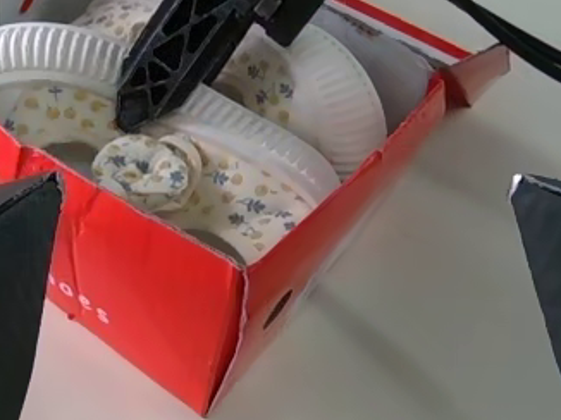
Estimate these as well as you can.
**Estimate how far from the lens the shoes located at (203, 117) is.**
256 mm

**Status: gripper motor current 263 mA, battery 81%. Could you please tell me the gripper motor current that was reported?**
The reported gripper motor current is 263 mA.

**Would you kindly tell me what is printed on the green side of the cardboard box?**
The box is red, not green; its visible lettering ends in "hoes".

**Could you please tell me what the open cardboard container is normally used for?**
Storing or carrying things

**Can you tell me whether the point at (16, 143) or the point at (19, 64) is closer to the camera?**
The point at (16, 143)

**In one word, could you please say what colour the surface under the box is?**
White

